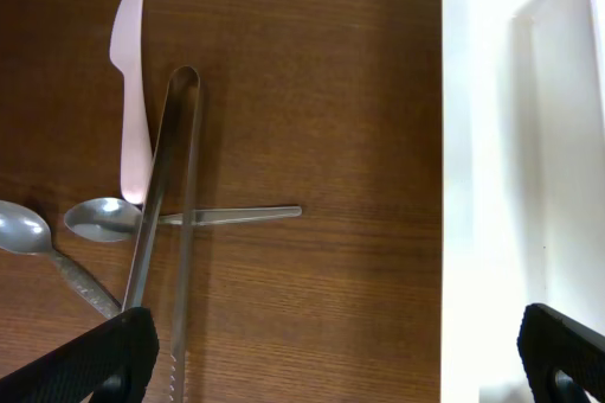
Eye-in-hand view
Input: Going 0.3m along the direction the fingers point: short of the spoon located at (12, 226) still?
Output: No.
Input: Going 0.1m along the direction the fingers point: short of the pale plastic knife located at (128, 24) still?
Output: Yes.
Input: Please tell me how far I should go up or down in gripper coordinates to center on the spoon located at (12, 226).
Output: Down: 4.6cm.
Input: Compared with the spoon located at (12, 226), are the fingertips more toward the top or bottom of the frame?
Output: Bottom.
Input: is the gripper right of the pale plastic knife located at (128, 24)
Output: Yes.
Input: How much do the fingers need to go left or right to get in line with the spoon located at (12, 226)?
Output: Left: 19.4cm.
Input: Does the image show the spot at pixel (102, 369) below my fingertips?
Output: Yes.
